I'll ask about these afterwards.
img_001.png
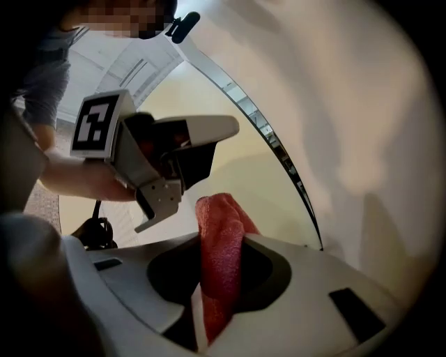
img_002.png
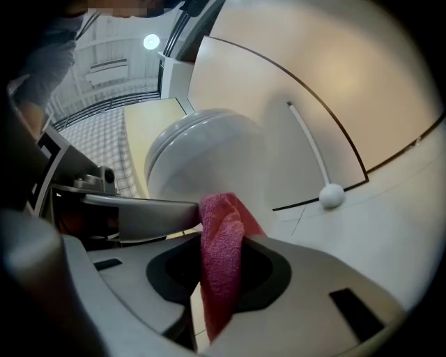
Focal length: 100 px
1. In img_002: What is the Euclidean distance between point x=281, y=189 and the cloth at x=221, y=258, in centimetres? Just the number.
58.3
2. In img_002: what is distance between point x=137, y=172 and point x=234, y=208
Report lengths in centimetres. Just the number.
87.8
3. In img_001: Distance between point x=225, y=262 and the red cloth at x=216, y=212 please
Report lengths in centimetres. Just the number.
4.3
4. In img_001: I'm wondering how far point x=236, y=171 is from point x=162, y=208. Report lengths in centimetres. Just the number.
36.5
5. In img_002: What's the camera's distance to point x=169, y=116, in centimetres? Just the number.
99.0
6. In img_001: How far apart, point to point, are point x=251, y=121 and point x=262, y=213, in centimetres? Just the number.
38.7
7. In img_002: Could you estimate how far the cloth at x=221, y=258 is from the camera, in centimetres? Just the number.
7.0
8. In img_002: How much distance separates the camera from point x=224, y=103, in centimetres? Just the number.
73.2
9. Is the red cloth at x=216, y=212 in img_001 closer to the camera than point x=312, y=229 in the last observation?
Yes
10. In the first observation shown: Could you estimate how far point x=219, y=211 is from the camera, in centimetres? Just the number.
9.7
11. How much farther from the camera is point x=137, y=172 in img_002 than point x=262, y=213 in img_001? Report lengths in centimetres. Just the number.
27.5
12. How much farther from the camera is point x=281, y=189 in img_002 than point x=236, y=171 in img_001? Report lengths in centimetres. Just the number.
11.2
